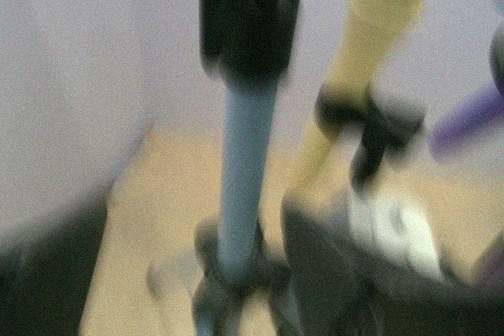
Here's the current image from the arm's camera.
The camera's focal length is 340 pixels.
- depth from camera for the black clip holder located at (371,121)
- 26.8 cm
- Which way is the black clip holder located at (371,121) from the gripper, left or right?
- right
